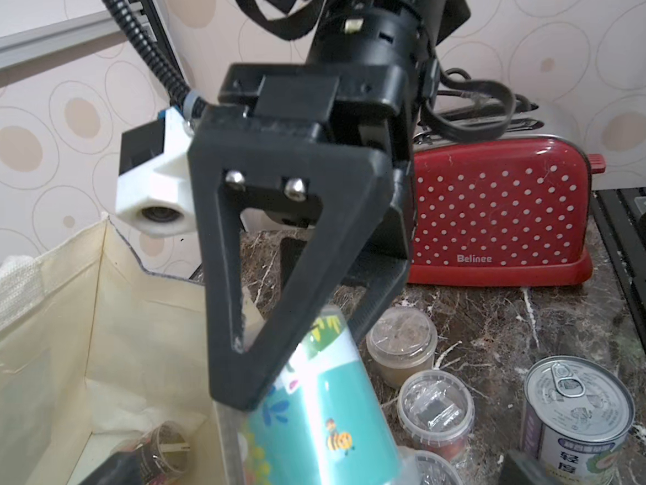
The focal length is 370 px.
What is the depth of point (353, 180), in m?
0.103
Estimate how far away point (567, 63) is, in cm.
53.8
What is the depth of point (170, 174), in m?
0.172
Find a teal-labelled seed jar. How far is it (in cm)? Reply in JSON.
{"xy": [320, 454], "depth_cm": 10.9}
